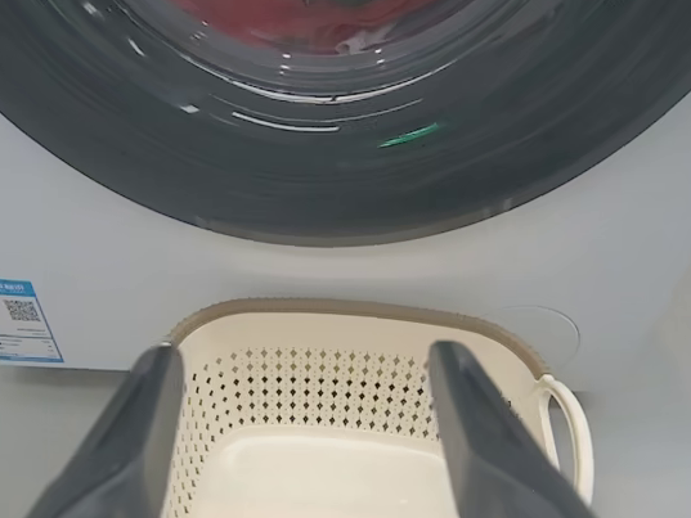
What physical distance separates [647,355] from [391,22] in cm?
45.7

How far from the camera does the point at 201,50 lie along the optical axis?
0.373 metres

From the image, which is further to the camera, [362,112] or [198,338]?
[198,338]

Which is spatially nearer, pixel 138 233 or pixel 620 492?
pixel 138 233

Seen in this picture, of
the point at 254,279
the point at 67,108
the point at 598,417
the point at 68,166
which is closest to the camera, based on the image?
the point at 67,108

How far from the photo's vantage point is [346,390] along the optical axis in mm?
522

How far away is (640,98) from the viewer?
0.350 metres

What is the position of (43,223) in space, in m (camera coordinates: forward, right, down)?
(0.444, -0.219, -0.026)

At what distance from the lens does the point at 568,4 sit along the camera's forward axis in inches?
13.70

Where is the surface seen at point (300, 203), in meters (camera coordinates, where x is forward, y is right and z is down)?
(0.388, -0.027, -0.033)

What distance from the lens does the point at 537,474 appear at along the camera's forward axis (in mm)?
82

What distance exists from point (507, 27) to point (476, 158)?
0.247 feet

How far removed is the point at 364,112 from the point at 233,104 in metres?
0.077

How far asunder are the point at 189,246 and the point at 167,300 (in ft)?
0.206

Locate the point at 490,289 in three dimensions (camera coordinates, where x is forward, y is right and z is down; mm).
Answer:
(489, 111, 25)

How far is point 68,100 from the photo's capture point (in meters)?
0.348

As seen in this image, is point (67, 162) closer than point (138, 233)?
Yes

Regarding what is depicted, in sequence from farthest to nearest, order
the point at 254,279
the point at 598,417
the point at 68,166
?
the point at 598,417
the point at 254,279
the point at 68,166

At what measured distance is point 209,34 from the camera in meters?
0.377

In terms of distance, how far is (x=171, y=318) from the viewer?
50.9 cm

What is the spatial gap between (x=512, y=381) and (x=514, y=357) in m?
0.018

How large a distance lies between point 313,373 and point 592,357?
240 mm

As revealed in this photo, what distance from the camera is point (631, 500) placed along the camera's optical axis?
0.529 meters
